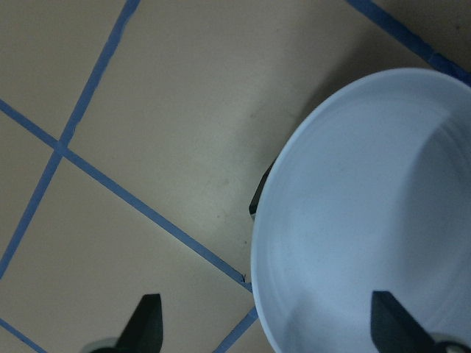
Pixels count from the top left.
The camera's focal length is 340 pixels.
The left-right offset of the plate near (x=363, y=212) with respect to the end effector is 8 cm right.
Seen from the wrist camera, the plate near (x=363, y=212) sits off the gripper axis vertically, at 2 cm up.
